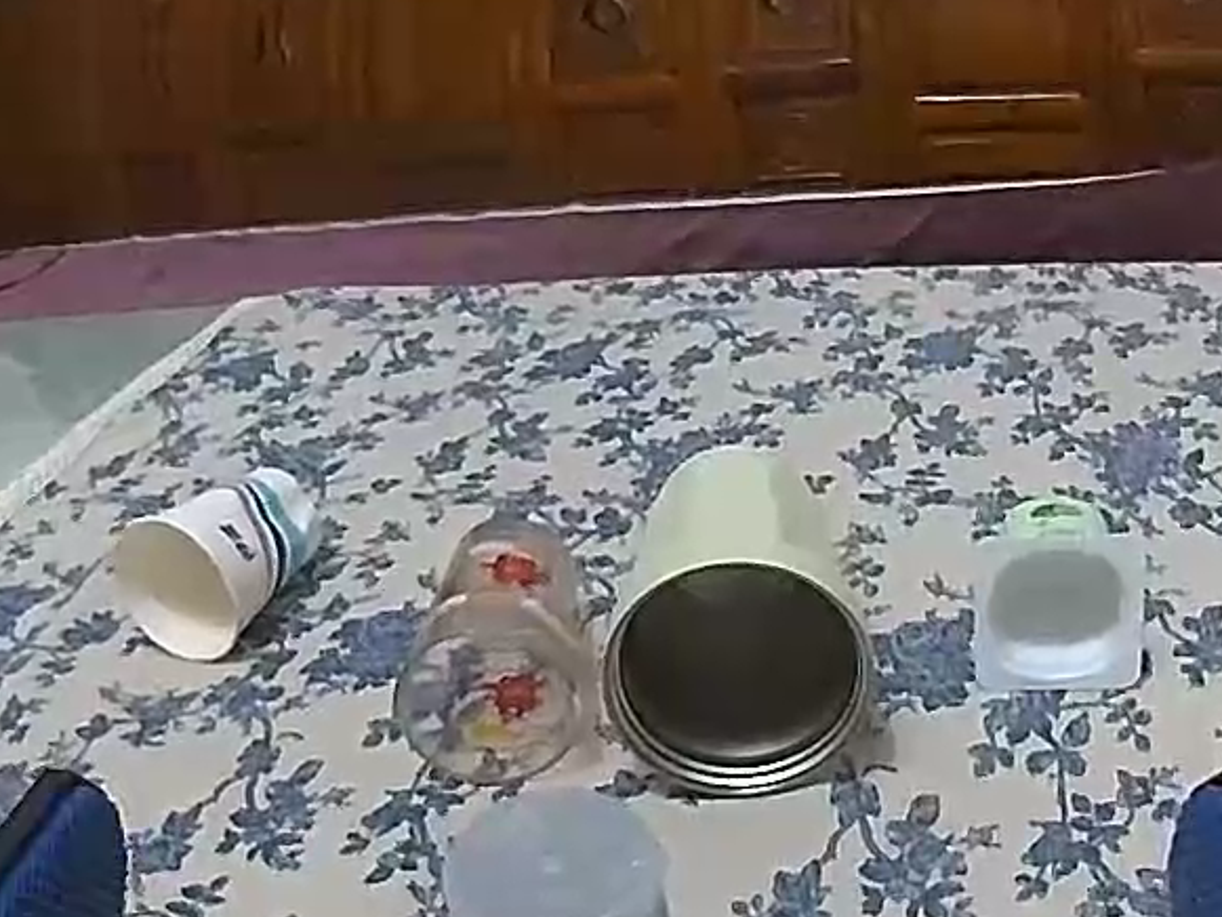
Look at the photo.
<question>Cutting a strip off one side of this photo to lose the steel tumbler but keep the paper cup, which side should I cut, left or right? Answer in JSON.</question>
<answer>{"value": "right"}</answer>
<question>Moving the paper cup the greatest distance sideways to touch a side border, which border, right or left, would it touch? Answer in JSON.</question>
<answer>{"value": "right"}</answer>
<question>If I flick the small white pot seen at [1056, 615] sideways toward whichever left-or-right border of the image is farthest, does it go left or right? Answer in JSON.</question>
<answer>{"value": "left"}</answer>
